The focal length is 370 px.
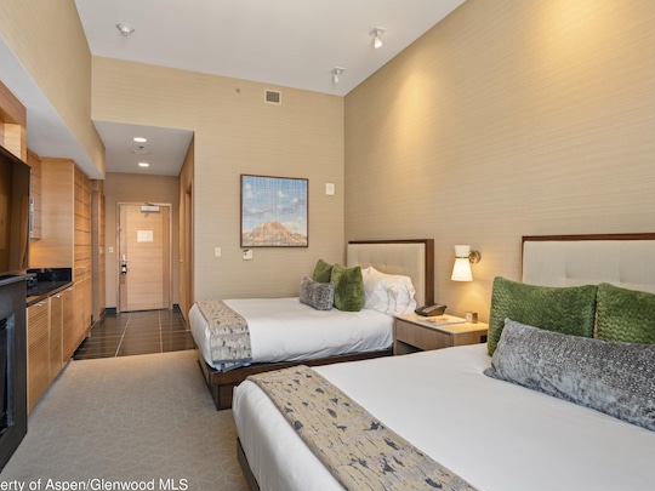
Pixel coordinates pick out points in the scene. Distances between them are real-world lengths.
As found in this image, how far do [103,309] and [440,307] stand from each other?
6129 mm

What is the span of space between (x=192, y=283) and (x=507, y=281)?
3741 mm

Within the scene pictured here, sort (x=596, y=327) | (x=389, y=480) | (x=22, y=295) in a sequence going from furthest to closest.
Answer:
(x=22, y=295) → (x=596, y=327) → (x=389, y=480)

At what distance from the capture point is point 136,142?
4924 mm

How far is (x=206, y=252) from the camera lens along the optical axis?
4.53 meters

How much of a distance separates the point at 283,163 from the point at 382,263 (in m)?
1.91

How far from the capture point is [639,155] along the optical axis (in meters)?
2.12

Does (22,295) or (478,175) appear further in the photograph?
(478,175)

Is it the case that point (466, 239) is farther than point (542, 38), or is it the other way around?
point (466, 239)

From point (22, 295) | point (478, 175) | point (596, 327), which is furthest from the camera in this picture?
point (478, 175)

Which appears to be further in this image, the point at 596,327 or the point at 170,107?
the point at 170,107

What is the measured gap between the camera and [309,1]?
10.4 ft

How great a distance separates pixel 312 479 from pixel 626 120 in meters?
2.47

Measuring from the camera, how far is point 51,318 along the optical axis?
10.5 ft

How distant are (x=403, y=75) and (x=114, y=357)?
178 inches

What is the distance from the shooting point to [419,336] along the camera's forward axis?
10.1ft

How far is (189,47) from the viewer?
389 centimetres

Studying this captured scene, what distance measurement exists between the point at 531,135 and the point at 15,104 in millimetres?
3565

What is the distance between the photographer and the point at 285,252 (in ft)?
16.1

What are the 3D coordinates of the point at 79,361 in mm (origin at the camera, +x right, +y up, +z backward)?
(-2742, -1285, -3951)

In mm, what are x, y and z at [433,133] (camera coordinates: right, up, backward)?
(1005, 1064, -3609)

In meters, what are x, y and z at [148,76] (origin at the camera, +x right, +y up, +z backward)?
(-2.10, 1.97, -4.26)

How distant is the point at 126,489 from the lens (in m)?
1.94
